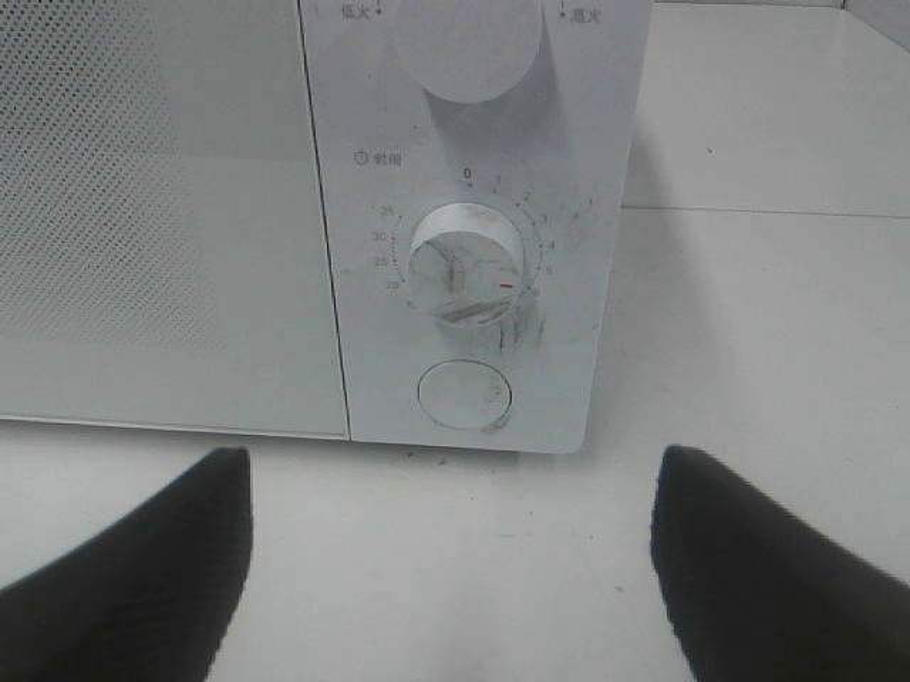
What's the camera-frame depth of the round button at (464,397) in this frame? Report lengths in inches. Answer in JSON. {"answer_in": 11}
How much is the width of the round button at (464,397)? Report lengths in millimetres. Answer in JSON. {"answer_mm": 36}
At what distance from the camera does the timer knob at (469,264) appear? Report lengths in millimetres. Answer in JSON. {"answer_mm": 215}
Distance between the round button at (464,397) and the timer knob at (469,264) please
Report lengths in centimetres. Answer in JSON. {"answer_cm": 7}
